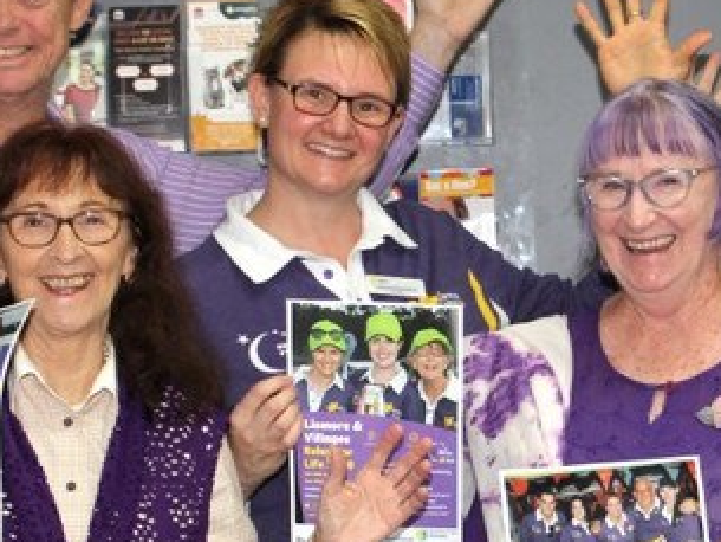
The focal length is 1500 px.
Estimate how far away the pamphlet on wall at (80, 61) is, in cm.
387.5
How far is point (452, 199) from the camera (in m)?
3.904
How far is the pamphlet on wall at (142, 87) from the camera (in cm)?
387.3
